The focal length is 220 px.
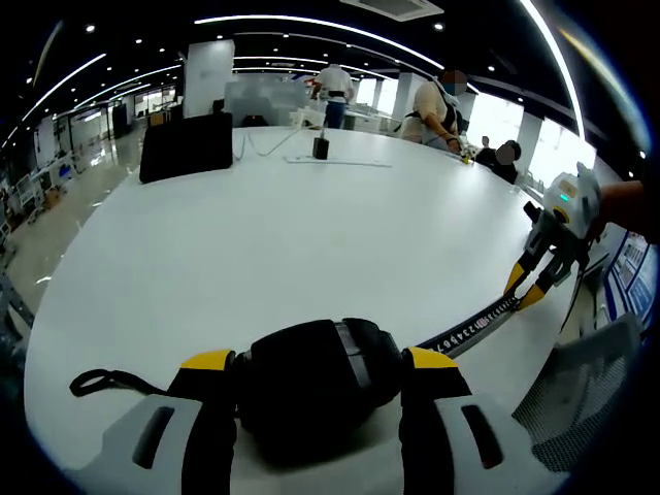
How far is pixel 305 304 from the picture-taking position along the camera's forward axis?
0.651 ft

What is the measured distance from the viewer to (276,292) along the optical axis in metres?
0.205

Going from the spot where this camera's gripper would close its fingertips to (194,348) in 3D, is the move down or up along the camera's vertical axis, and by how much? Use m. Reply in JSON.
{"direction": "down", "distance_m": 0.022}

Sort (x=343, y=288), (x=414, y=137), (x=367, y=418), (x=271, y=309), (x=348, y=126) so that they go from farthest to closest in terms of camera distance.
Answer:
(x=348, y=126), (x=414, y=137), (x=343, y=288), (x=271, y=309), (x=367, y=418)

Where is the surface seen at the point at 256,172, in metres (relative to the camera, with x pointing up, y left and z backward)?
(0.167, 0.147, -0.430)

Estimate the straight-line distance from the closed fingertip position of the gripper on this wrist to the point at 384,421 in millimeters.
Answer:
80

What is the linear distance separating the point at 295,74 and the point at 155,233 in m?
6.913

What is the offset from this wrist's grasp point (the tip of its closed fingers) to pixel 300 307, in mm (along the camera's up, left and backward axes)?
(6, 26, -80)

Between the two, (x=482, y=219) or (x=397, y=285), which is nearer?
(x=397, y=285)

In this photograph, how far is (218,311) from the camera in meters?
0.176

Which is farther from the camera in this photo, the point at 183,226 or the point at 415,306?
the point at 183,226

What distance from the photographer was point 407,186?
49.3cm

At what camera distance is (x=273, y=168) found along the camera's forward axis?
0.456 meters

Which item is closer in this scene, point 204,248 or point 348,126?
point 204,248

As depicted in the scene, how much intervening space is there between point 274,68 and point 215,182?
22.499 ft

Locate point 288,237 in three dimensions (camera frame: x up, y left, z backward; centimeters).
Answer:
(1.7, 4.7, -27.2)

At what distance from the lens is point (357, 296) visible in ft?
0.701

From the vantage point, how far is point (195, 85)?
308.5cm

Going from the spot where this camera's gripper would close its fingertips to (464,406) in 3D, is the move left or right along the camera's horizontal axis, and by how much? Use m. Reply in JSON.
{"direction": "right", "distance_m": 0.044}

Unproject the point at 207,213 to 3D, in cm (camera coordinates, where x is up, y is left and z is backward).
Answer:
(5.5, 17.6, -29.1)

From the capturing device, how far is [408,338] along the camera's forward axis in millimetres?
181

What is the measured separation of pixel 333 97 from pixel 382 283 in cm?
293.3

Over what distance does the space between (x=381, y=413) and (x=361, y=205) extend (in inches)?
12.27

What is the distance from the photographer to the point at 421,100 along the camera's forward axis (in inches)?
46.01

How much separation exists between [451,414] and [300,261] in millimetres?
210

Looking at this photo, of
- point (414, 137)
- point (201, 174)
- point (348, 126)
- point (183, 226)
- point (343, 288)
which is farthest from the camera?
point (348, 126)

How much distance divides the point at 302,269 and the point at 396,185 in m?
0.360
